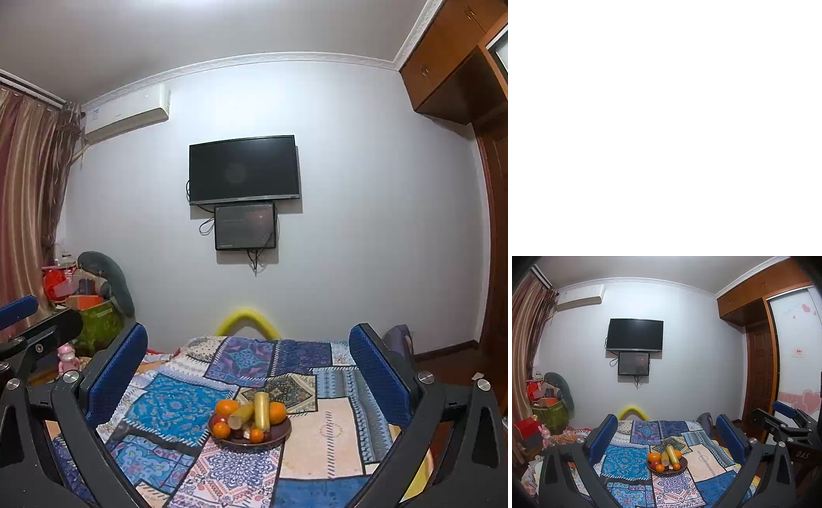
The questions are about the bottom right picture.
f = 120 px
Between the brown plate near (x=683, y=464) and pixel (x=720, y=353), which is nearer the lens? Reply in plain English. The brown plate near (x=683, y=464) sits closer.
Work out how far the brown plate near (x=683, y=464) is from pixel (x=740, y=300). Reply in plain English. Around 6.7 ft.
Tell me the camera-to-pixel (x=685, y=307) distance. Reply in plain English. I'd say 5.3 ft.
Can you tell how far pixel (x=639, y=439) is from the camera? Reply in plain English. Roughly 2.2 ft.
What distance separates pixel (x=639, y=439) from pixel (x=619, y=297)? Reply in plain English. My estimate is 5.9 ft.
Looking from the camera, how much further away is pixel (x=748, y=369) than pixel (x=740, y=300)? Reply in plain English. Something like 2.3 ft.
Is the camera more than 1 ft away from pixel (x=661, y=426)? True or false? True.
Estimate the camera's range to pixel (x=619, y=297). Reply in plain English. The depth is 4.4 ft.
